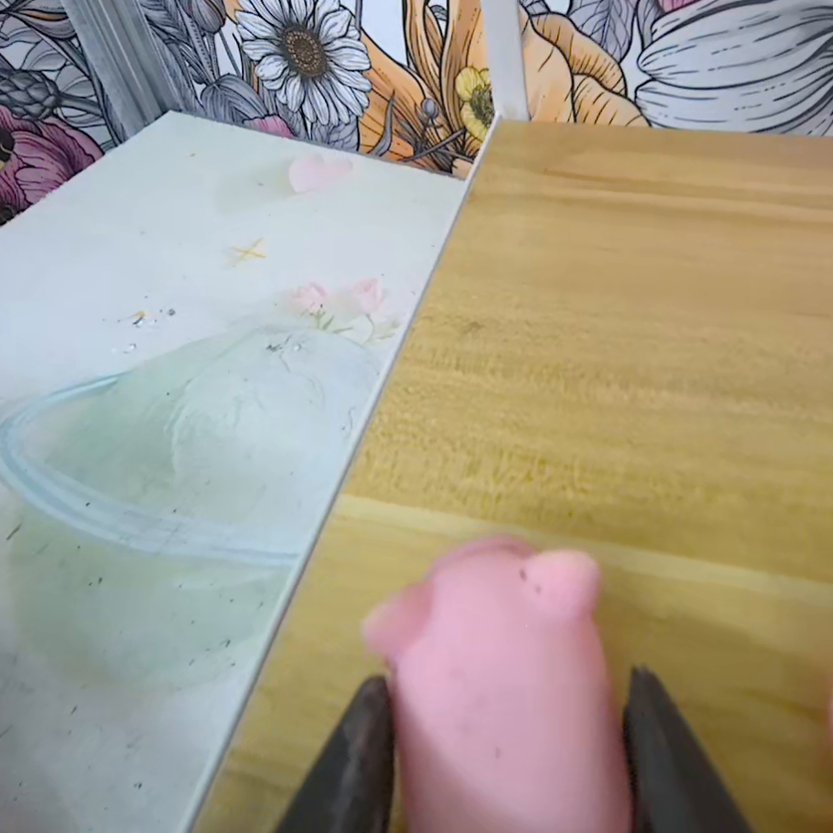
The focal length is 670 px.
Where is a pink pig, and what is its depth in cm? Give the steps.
Position in the image: (516, 789)
Edge pixels: (395, 735), (616, 704)
Apparent size = √((616 − 395)² + (735 − 704)²) = 223 px
Real size ≈ 2.8 cm
Depth = focal length × real size / apparent size = 670 × 2.8 / 223 = 8.4 cm
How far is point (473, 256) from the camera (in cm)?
17.9
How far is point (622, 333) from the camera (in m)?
0.157
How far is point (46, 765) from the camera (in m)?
0.255
